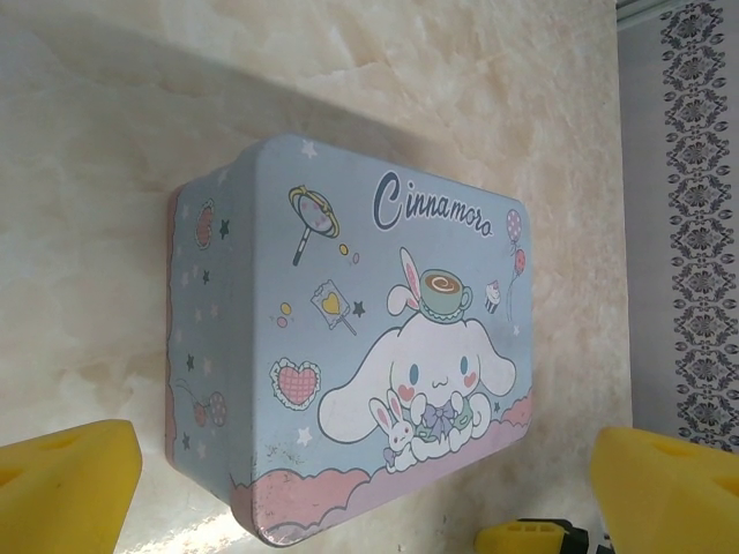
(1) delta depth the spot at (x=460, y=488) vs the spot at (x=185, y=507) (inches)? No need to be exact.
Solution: 5 inches
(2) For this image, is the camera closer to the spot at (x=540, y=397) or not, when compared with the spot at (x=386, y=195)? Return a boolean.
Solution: False
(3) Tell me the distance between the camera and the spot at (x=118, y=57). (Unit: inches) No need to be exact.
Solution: 7 inches
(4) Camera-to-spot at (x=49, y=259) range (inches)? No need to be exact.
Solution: 6 inches
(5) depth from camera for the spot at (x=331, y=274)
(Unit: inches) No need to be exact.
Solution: 6 inches
